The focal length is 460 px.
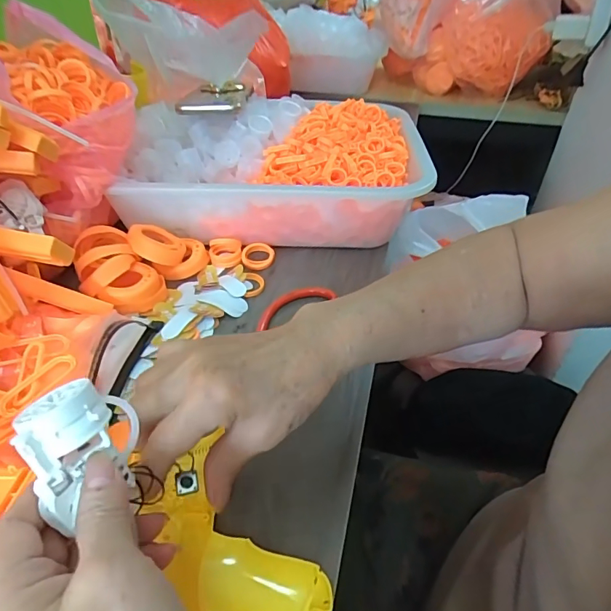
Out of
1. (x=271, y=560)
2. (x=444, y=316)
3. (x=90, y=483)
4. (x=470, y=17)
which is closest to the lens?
(x=90, y=483)

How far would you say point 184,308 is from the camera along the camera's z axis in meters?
0.437

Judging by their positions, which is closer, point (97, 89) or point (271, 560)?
point (271, 560)

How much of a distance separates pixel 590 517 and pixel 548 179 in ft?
3.030

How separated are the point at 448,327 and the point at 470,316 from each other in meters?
0.017

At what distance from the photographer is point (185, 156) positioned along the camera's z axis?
0.531 meters

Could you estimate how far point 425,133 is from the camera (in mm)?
942

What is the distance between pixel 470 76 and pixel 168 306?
838 mm

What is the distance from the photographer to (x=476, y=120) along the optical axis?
37.22 inches

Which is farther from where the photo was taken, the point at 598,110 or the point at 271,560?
the point at 598,110

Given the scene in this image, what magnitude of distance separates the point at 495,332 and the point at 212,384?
20.7 centimetres

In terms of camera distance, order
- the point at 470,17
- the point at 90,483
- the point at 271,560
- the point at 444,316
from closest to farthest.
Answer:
1. the point at 90,483
2. the point at 271,560
3. the point at 444,316
4. the point at 470,17

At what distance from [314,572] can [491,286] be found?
0.682ft

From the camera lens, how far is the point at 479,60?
0.912m

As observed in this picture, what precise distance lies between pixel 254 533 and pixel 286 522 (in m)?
0.021

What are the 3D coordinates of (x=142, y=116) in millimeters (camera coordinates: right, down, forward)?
(-192, -223, 541)

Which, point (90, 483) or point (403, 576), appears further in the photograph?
point (403, 576)

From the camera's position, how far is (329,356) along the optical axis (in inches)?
10.05

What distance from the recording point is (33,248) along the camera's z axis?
13.48 inches

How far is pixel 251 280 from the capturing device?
0.472 meters

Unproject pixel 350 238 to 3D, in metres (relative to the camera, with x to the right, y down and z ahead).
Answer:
(0.050, -0.075, 0.508)

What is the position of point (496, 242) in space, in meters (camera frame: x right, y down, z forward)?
(0.136, -0.045, 0.327)

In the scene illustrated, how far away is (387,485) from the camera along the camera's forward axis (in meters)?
0.444
